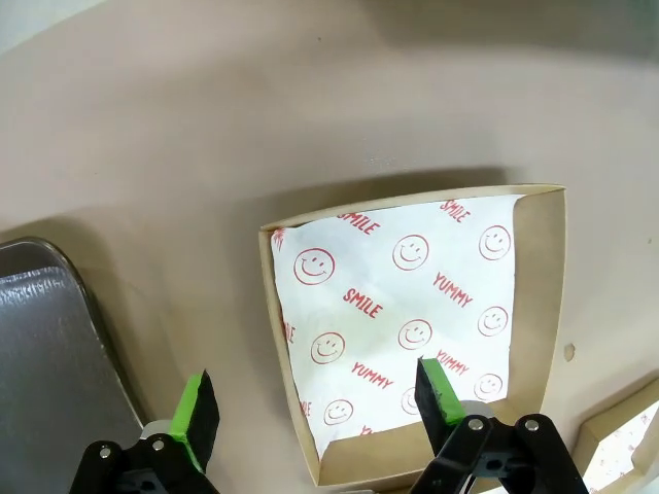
Please tell me the depth of the surface at (374, 83) as seen from the camera.
(A) 3.3 inches (B) 5.9 inches (C) 10.7 inches (D) 1.8 inches
-> (B) 5.9 inches
Distance from the surface at (595, 331) to the surface at (391, 310)?
(A) 6.0 inches (B) 3.0 inches (C) 11.8 inches (D) 23.1 inches
-> (A) 6.0 inches
Of the surface at (391, 310) and the surface at (358, 74), which one is farther from the camera?
(A) the surface at (391, 310) (B) the surface at (358, 74)
-> (A) the surface at (391, 310)
What is the depth value of the surface at (595, 331)?
(A) 11.7 inches (B) 7.9 inches
-> (B) 7.9 inches
